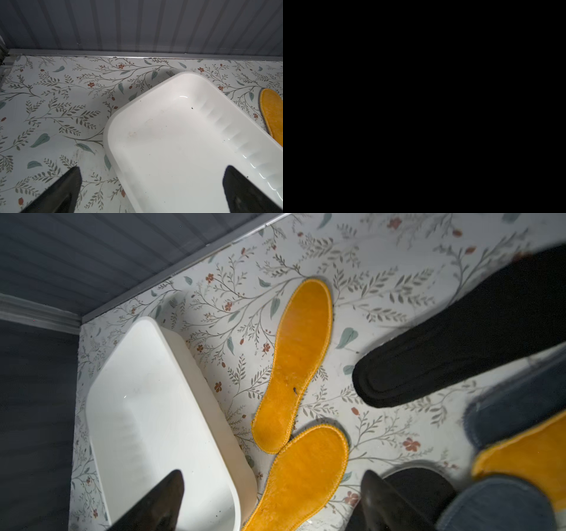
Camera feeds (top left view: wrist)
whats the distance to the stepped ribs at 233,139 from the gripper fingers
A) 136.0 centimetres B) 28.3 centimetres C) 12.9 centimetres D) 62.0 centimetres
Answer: B) 28.3 centimetres
